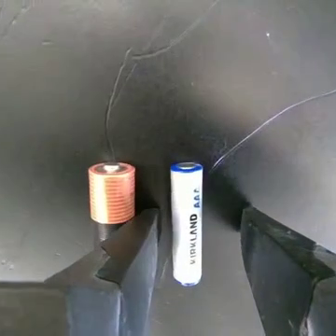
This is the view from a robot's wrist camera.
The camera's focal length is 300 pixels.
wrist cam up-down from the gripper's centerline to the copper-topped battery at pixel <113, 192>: Up 1.9 cm
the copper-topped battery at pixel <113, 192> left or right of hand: Left
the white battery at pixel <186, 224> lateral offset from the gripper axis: Left 0.5 cm
